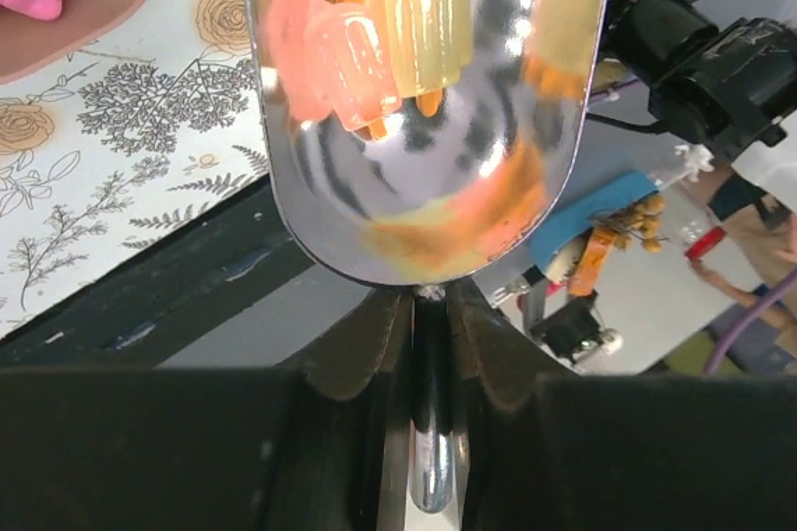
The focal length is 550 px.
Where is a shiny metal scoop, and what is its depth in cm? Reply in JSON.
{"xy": [416, 203], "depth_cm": 10.1}
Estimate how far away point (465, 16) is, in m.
0.085
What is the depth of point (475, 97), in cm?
9.4
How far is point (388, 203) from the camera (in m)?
0.100
